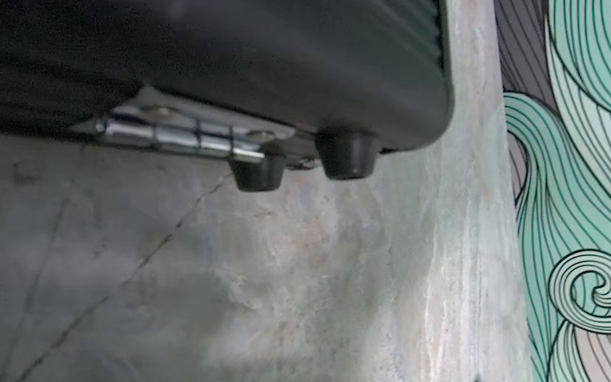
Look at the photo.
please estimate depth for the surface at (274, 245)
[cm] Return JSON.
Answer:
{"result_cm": 13.7}
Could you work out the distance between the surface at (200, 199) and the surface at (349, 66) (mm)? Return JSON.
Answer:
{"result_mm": 64}
